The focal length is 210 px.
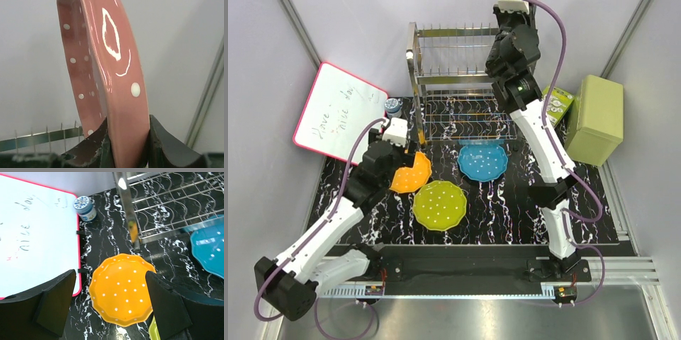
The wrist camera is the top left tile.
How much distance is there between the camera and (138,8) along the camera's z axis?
0.427 m

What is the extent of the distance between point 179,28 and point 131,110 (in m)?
0.447

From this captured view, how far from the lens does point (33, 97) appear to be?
42.8cm

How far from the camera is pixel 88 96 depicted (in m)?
0.236

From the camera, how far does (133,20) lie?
435 millimetres

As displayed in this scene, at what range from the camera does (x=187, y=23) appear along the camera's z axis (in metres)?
0.491

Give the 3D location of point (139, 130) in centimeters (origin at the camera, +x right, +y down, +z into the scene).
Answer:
(1.4, 2.4, 10.3)

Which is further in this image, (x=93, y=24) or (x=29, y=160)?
(x=93, y=24)

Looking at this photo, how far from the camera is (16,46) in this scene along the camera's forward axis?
0.372m

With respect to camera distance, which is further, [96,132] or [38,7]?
[38,7]

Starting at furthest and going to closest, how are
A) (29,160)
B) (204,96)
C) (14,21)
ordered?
(204,96) > (14,21) > (29,160)

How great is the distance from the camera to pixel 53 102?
451 millimetres

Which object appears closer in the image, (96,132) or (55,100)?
(96,132)

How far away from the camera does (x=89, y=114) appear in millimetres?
229

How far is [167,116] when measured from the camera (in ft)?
2.072

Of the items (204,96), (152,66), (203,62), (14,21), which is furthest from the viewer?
(204,96)

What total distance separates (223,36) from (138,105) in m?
0.561

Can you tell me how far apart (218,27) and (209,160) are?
592 millimetres

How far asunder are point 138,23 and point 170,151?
1.315 ft

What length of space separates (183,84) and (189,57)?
0.282ft

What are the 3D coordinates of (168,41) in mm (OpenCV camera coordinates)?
(139, -105, 497)

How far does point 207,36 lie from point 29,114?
479 millimetres

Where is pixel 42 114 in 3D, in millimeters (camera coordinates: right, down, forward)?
(-148, 66, 453)
